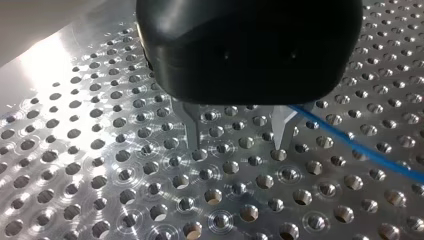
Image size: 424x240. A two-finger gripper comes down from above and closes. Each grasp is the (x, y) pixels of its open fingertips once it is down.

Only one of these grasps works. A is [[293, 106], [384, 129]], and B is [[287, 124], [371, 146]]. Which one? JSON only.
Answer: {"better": "B", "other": "misses"}

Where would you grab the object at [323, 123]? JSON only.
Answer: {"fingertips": [[274, 125], [394, 154]]}

